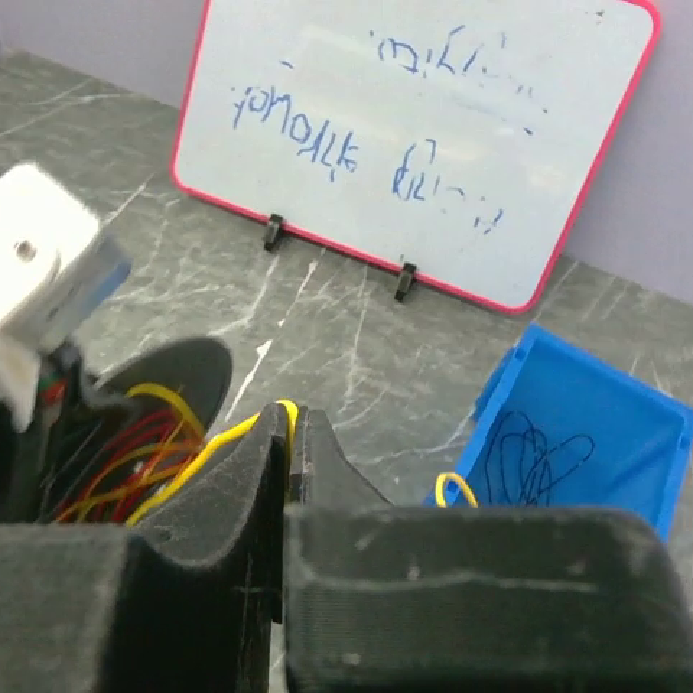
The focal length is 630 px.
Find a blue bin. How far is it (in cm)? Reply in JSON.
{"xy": [583, 436], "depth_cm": 57.1}
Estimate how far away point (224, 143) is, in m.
0.671
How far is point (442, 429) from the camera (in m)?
0.592
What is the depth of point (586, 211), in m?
0.700
